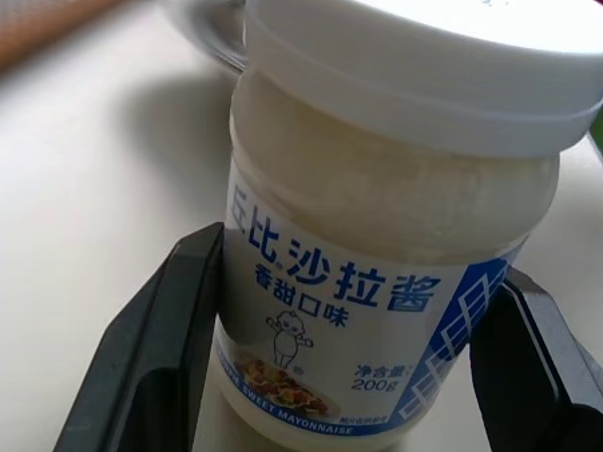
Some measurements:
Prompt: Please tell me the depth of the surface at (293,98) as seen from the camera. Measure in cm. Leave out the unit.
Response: 7.0

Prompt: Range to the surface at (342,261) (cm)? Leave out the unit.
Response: 7.5

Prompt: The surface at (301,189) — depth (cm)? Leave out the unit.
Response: 7.2

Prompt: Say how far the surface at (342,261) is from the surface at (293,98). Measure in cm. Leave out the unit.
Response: 2.4

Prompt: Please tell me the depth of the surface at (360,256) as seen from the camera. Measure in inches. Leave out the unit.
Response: 2.9

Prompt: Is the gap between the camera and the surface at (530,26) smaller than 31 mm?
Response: No.

